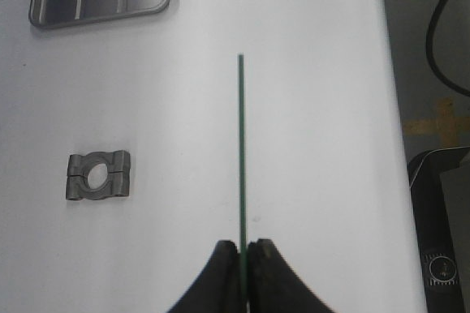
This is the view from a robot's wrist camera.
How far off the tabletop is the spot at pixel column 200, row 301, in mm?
~211 millimetres
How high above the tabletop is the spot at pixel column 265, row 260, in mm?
~188 millimetres
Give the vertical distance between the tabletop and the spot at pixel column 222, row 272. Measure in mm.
~195 millimetres
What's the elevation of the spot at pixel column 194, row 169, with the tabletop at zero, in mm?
~0 millimetres
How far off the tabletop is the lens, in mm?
~297 millimetres
